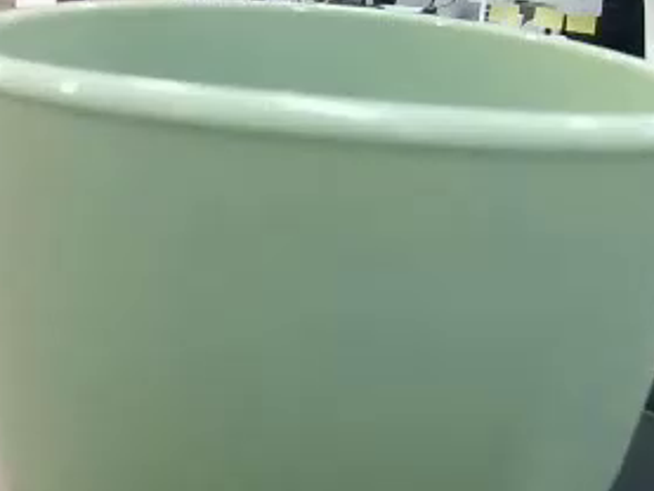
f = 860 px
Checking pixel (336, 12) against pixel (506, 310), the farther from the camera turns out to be pixel (336, 12).
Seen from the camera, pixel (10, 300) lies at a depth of 0.071 meters.
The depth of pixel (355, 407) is 0.066 meters.
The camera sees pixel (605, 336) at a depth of 0.072 meters.
